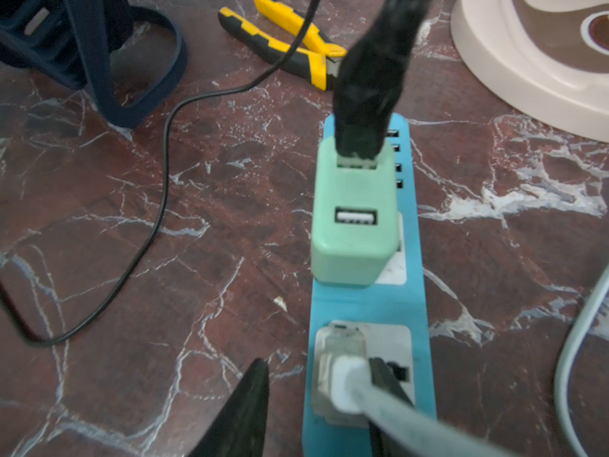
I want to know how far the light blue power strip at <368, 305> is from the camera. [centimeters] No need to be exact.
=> 11cm
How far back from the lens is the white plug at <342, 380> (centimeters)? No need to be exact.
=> 7cm
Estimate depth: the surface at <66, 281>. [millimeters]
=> 159mm
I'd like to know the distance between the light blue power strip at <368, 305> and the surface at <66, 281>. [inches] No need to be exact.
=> 7in
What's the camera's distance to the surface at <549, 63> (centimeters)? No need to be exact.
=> 16cm
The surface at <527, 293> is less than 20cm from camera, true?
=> Yes
